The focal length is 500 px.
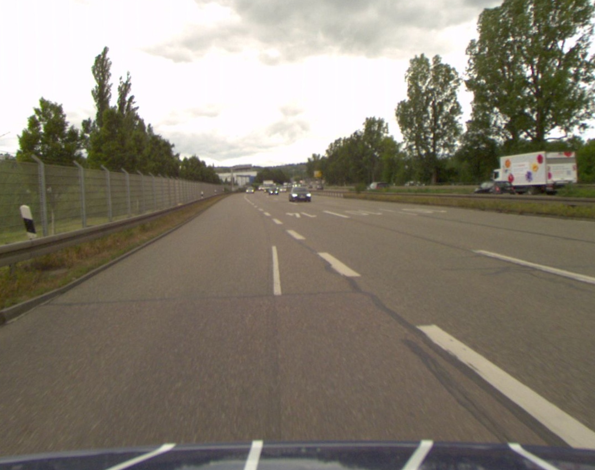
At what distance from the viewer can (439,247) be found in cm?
1202

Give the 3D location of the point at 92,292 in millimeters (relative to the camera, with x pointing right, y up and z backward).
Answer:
(-3450, -934, -8156)

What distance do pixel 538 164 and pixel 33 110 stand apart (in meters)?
39.3

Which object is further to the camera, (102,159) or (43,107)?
(102,159)

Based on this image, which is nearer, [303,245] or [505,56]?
[303,245]

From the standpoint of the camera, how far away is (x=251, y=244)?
47.7 ft

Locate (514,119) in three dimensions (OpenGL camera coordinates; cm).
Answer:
(2552, 1400, -6118)

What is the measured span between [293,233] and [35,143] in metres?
9.58

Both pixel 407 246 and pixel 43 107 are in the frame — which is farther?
pixel 43 107

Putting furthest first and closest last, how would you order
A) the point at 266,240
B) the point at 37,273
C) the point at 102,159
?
1. the point at 102,159
2. the point at 266,240
3. the point at 37,273

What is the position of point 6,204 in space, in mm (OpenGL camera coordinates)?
(-5414, 566, -8800)

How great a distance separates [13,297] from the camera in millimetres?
7126

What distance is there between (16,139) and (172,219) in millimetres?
7214

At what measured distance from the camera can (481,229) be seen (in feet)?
52.5

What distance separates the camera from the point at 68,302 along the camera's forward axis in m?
7.46

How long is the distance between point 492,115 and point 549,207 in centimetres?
4454

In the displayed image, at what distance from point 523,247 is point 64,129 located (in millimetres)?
15136

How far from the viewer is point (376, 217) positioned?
21.6 meters

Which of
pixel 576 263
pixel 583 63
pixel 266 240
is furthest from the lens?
pixel 583 63

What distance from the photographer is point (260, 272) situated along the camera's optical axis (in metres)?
9.63

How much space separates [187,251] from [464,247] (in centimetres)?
676

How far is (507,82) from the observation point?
186 ft

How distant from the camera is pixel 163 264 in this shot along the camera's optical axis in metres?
10.8
